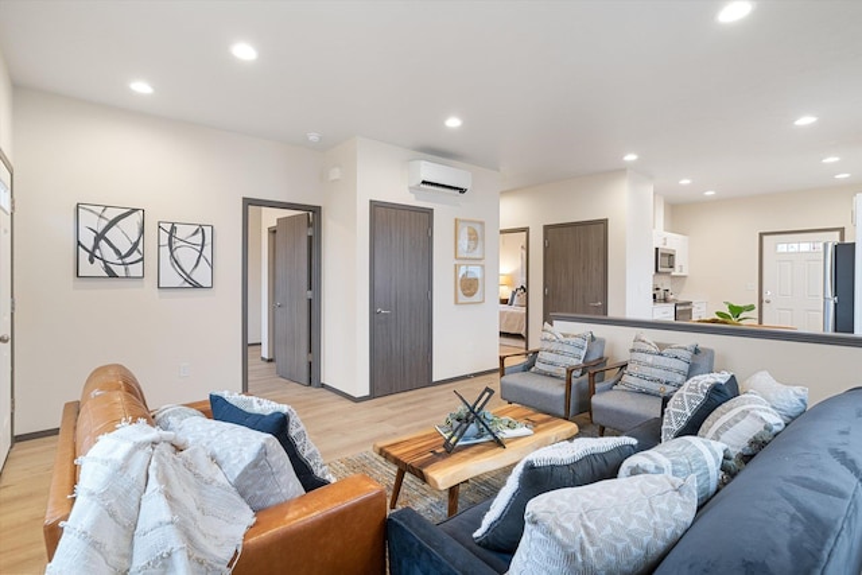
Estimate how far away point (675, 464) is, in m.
1.188
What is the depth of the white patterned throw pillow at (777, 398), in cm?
170.1
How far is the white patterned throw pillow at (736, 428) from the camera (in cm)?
152.6
